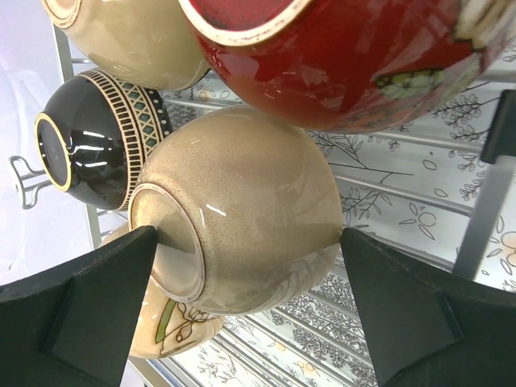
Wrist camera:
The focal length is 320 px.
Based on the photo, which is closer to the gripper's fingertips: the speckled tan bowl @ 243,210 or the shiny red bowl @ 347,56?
The speckled tan bowl.
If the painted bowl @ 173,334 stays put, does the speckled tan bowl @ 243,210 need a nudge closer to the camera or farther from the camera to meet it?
Farther.
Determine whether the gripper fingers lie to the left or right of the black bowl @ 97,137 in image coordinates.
Right.
